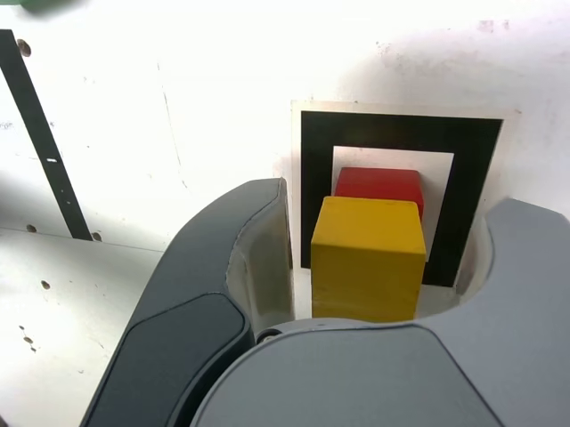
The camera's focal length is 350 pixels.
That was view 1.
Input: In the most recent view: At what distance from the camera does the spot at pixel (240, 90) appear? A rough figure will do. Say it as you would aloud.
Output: one hundred eighty-six millimetres
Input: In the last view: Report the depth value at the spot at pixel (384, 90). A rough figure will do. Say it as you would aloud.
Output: one hundred sixty-nine millimetres
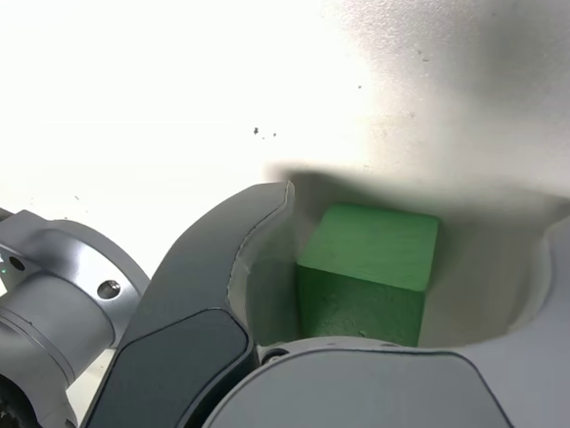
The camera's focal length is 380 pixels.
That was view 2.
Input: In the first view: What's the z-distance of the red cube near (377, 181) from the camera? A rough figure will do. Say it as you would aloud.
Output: one hundred seventy-two millimetres
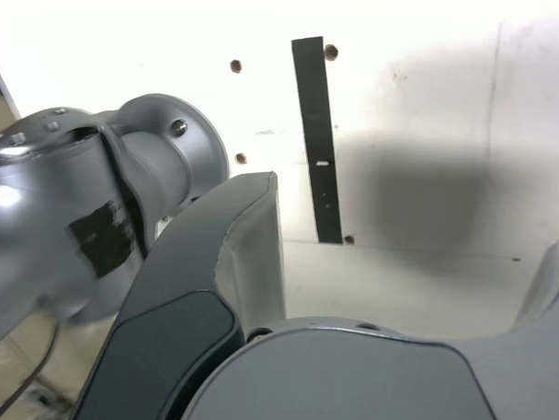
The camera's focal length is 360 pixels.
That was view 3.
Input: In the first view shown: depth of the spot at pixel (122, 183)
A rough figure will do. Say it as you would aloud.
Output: two hundred thirty-nine millimetres
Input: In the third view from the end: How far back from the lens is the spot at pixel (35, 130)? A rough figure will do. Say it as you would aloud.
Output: two hundred thirty-four millimetres
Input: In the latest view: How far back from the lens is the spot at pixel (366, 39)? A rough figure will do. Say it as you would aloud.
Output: two hundred four millimetres
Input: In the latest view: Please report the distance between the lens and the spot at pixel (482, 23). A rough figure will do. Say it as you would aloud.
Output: one hundred eighty-three millimetres
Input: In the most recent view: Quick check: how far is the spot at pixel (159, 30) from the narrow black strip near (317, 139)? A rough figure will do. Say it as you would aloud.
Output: one hundred thirty-one millimetres
